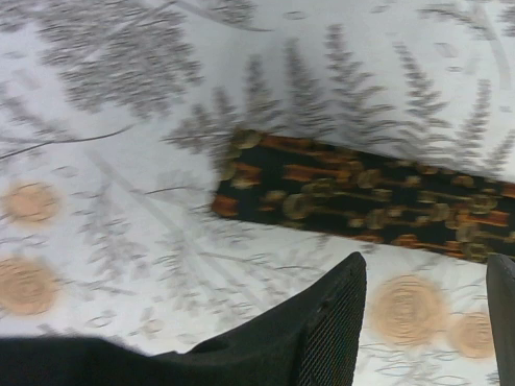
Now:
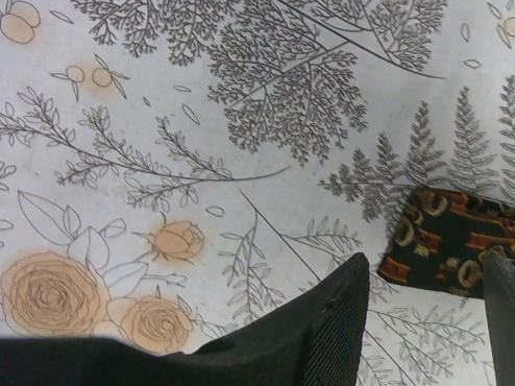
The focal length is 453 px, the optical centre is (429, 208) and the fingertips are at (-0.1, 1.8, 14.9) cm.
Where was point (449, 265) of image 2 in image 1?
[272, 197]
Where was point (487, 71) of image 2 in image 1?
[311, 21]
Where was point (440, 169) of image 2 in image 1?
[279, 117]
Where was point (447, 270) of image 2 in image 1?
[271, 202]
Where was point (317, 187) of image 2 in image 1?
[161, 142]
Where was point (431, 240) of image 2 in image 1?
[251, 173]
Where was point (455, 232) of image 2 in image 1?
[273, 165]
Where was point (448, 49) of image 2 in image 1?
[271, 3]
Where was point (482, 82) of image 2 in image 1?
[308, 32]
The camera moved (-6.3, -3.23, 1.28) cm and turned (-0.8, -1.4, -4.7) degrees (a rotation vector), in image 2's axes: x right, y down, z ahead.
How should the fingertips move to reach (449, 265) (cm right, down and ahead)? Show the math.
Match in image 1: (272, 197)
Lens distortion: small
Corrected for the turn = (272, 197) rotated by (0.8, 1.4, 4.7) degrees = (286, 179)
Shift in x = 286 - 449 = -163 px
Pixels from centre = 286 - 429 = -143 px
Depth = (focal length · move right - pixels from centre · move ahead) / shift = (453 · (-6.3) - (-143) · 1.28) / (-163) = (-2853.9 - (-183.04)) / (-163) = -2670.86 / (-163) = 16.4 cm
Right of the camera = (x - centre x) · depth / focal length = (449 - 429) · 16.4 / 453 = 0.7 cm
Down from the camera = (y - centre y) · depth / focal length = (265 - 208) · 16.4 / 453 = 2.1 cm
From the fingertips = (right, down, depth) - fingertips = (0.7, 2.1, 16.4) - (-0.1, 1.8, 14.9) = (0.8, 0.3, 1.5) cm
Between the fingers? maybe
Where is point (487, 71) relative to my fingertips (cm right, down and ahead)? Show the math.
Match in image 1: (311, 21)
Lens distortion: small
Corrected for the turn = (311, 21) rotated by (0.8, 1.4, 4.7) degrees = (338, 6)
Shift in x = 338 - 487 = -149 px
Pixels from centre = 338 - 429 = -91 px
Depth = (focal length · move right - pixels from centre · move ahead) / shift = (453 · (-6.3) - (-91) · 1.28) / (-149) = (-2853.9 - (-116.48)) / (-149) = -2737.42 / (-149) = 18.4 cm
Right of the camera = (x - centre x) · depth / focal length = (487 - 429) · 18.4 / 453 = 2.4 cm
Down from the camera = (y - centre y) · depth / focal length = (71 - 208) · 18.4 / 453 = -5.6 cm
From the fingertips = (right, down, depth) - fingertips = (2.4, -5.6, 18.4) - (-0.1, 1.8, 14.9) = (2.5, -7.4, 3.5) cm
Between the fingers? no
